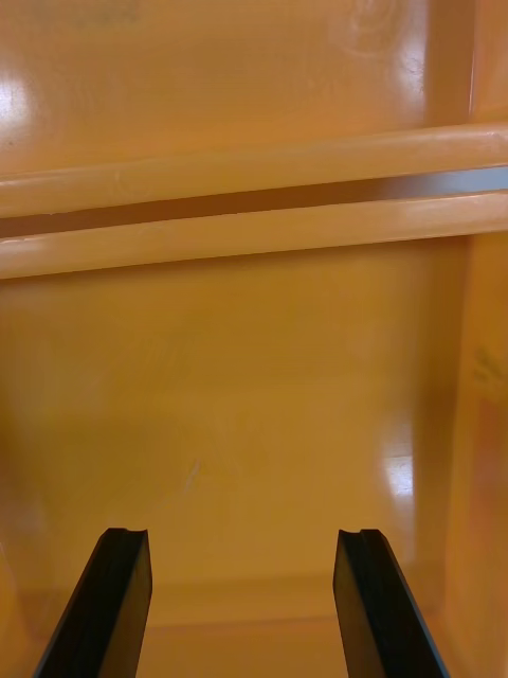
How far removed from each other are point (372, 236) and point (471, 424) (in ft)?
0.477

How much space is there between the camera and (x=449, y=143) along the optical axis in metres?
0.147

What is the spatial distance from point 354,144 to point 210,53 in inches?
3.70

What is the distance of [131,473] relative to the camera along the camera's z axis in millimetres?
262

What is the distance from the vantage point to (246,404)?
248mm

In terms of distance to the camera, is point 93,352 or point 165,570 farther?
point 165,570

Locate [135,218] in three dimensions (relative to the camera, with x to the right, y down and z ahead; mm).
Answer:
(-41, -46, 158)

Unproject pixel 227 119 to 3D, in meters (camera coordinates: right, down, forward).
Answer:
(-0.009, -0.105, 0.199)

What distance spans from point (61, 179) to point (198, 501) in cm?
20.6

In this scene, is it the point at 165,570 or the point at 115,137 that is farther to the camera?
the point at 165,570

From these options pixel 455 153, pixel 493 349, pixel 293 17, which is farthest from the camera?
pixel 493 349

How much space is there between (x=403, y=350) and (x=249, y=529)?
154 mm

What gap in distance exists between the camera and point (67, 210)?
15.3 centimetres

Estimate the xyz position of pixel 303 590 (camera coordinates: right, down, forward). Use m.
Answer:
(0.042, 0.181, 0.298)

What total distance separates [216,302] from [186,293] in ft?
0.054

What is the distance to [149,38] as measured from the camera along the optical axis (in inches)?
7.44

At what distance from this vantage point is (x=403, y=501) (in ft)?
0.895

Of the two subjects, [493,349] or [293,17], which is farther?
[493,349]

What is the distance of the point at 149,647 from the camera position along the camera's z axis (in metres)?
0.304

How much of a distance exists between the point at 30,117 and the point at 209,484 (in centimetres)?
22.5

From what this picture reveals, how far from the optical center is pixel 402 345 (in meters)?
0.237

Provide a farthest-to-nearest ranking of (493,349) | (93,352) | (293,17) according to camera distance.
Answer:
(93,352) > (493,349) > (293,17)

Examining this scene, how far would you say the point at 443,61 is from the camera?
0.632 feet
